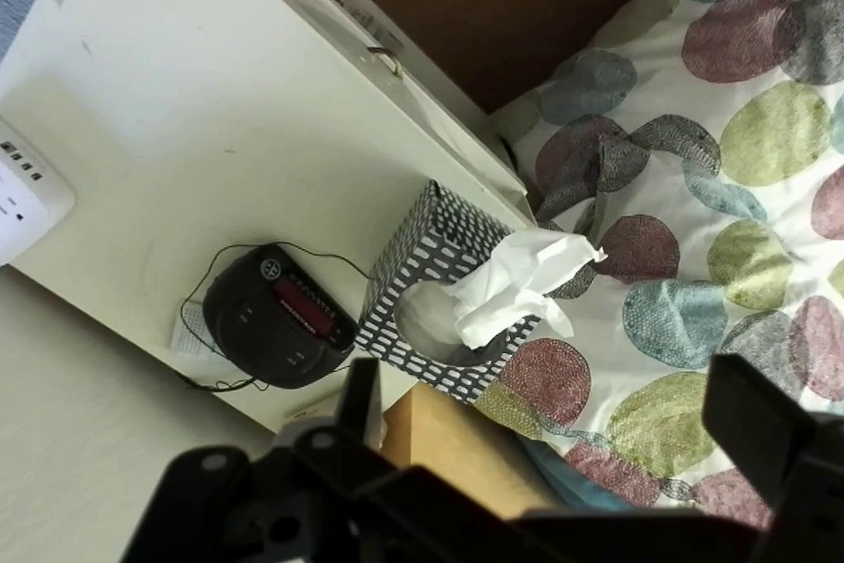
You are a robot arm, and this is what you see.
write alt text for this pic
A patterned tissue box and a black clock radio sit on a white surface beside a bed with a dotted cover.
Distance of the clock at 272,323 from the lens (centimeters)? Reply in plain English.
The clock at 272,323 lies at roughly 55.4 centimeters from the camera.
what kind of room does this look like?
A bedroom
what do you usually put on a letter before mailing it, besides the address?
A postage stamp
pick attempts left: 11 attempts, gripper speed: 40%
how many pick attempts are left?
There are 11 attempts left.
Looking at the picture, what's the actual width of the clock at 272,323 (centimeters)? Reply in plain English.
For the clock at 272,323, the width is 13.6 centimeters.
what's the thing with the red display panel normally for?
Telling the time and waking people up
